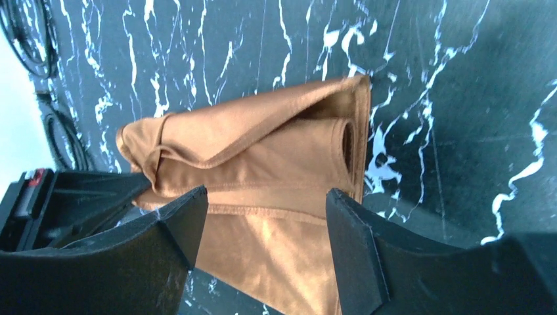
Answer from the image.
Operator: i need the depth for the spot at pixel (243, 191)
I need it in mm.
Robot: 224 mm.
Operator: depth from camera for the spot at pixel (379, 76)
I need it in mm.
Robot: 150 mm.
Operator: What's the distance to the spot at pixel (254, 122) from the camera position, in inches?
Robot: 7.5 in.
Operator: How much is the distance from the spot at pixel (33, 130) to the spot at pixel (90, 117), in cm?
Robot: 24.8 cm.
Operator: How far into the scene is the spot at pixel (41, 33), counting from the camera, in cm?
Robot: 39.3 cm.
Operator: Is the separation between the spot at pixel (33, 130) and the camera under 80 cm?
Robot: Yep.
